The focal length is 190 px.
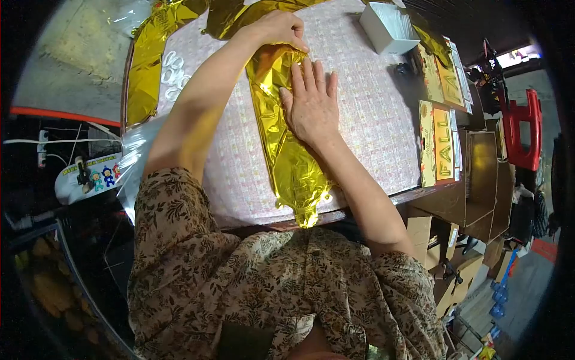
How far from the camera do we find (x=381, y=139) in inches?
13.22

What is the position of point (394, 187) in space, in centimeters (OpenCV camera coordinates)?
(23.5, 1.6, 34.0)

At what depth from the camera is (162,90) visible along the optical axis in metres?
0.324

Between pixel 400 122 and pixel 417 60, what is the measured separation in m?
0.180

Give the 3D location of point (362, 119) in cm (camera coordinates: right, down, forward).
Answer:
(15.7, -12.0, 33.2)

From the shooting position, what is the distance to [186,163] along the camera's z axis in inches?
7.46

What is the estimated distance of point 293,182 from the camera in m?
0.345

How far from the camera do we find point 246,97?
1.099 ft

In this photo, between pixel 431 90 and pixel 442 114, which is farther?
pixel 442 114

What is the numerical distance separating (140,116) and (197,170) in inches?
11.92

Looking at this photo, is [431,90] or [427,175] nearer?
[431,90]

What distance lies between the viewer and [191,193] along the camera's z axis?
0.184 m

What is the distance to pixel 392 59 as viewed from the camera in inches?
12.37

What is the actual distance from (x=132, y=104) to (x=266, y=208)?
0.438 metres

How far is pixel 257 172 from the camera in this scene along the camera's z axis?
13.53 inches

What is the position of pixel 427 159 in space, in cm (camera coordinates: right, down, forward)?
(32.8, -4.5, 32.4)

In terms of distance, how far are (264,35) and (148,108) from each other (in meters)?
0.313

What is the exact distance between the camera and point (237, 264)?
0.205 metres

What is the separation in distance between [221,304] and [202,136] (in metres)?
0.196

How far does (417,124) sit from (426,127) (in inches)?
1.00
